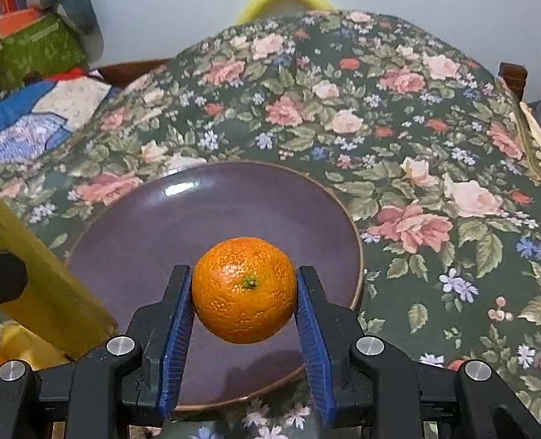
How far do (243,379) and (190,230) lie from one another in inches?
4.85

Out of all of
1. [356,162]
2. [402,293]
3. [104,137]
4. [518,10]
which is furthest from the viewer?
[518,10]

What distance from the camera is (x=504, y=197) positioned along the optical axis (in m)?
0.28

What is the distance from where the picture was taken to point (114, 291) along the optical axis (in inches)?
8.76

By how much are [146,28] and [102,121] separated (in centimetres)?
115.2

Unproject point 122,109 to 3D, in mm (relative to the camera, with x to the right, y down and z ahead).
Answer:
(-218, -161, 491)

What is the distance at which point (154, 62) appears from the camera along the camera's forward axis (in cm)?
84.5

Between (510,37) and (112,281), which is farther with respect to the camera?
(510,37)

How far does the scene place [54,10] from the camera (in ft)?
4.01

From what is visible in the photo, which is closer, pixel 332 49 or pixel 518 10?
pixel 332 49

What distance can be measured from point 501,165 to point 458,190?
0.08 metres

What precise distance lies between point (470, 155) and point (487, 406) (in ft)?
1.03

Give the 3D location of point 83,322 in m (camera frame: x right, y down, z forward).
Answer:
(-0.082, 0.048, 0.144)

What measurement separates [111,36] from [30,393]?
1.75m

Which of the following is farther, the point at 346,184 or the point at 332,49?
the point at 332,49

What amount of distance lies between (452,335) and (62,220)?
0.982 ft

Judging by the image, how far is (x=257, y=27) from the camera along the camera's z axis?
0.54 m

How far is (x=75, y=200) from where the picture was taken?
0.973 ft

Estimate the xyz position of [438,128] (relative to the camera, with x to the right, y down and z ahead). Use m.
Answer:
(0.180, -0.092, 0.351)

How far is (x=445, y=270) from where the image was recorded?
0.718ft

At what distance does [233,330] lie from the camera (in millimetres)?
104

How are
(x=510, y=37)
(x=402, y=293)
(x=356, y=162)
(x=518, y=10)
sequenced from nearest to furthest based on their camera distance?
1. (x=402, y=293)
2. (x=356, y=162)
3. (x=518, y=10)
4. (x=510, y=37)

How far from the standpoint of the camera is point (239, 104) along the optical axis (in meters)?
0.41
